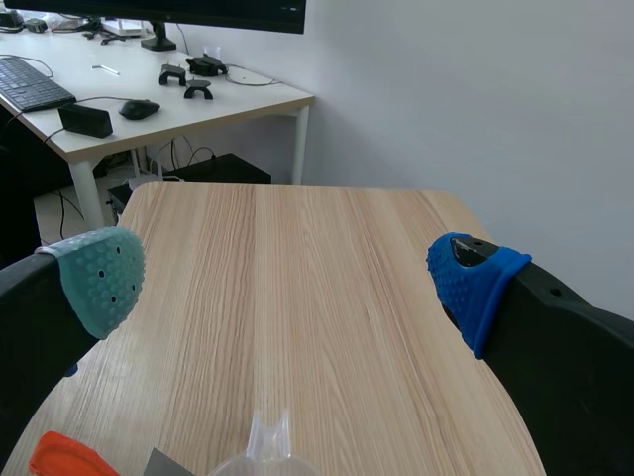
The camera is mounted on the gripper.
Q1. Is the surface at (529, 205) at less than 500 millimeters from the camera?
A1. No

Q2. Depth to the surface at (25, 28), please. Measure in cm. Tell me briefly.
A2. The estimated depth of the surface at (25, 28) from the camera is 146.8 centimeters.

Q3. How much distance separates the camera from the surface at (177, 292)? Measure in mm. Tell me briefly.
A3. Looking through the camera, the surface at (177, 292) is about 485 millimeters away.

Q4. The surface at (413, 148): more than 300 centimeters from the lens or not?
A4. No

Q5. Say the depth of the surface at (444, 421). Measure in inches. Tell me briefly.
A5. Seen from the camera, the surface at (444, 421) lies at a depth of 15.2 inches.

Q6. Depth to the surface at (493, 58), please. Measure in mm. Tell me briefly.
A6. The surface at (493, 58) lies at roughly 807 millimeters from the camera.

